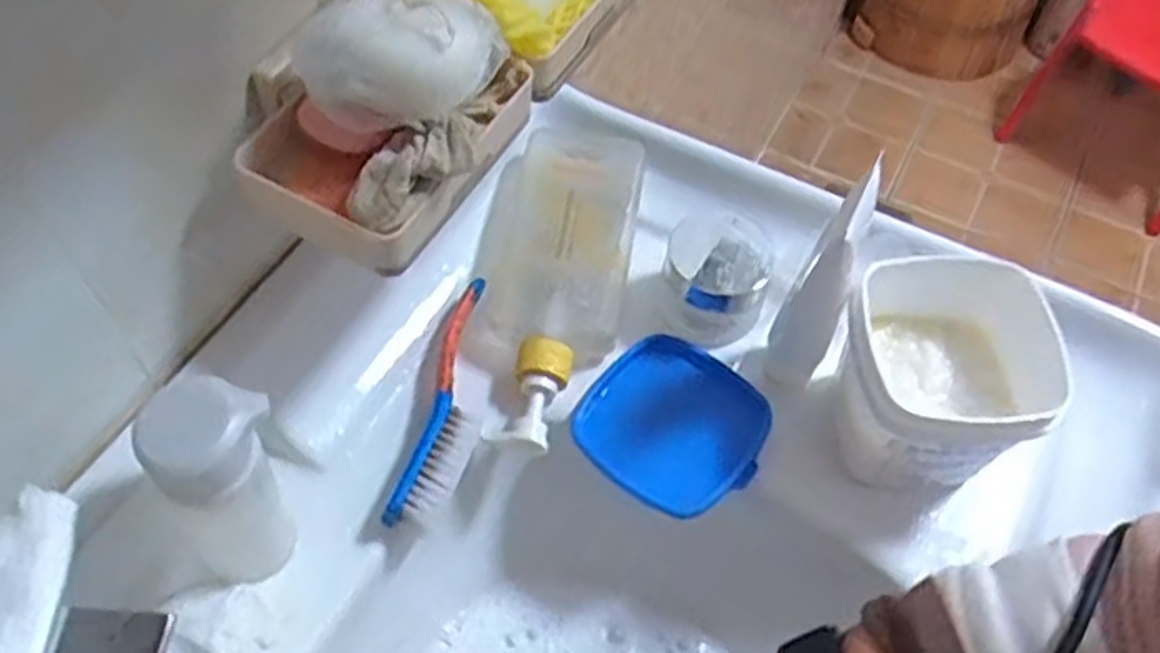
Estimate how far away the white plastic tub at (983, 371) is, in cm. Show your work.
Edge pixels: (940, 255), (940, 494)
Real span ≈ 12.4 cm
Span in the image = 494 − 255 = 239 px
Focal length ≈ 940 px
Distance from the camera = focal length × real span ÷ span in the image = 940 × 12.4 ÷ 239 = 48.8 cm
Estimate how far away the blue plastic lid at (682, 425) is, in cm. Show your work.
Edge pixels: (602, 372), (750, 481)
Real span ≈ 10.3 cm
Span in the image = √((750 − 602)² + (481 − 372)²) = 184 px
Distance from the camera = focal length × real span ÷ span in the image = 940 × 10.3 ÷ 184 = 52.6 cm
